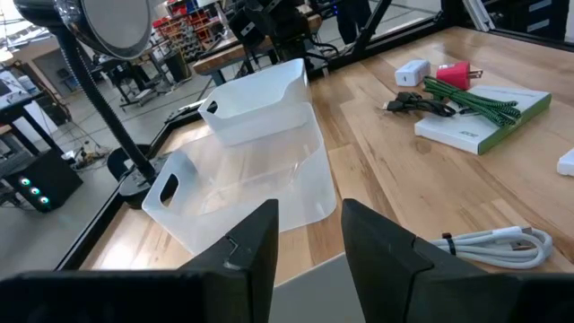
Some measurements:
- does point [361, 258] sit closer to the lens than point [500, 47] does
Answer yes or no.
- Yes
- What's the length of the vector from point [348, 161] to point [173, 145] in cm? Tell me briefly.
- roughly 45 cm
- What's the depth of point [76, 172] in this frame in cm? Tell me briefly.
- About 399 cm from the camera.
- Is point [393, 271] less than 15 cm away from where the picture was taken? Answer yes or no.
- Yes
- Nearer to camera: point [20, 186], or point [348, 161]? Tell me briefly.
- Point [348, 161] is the nearer one.
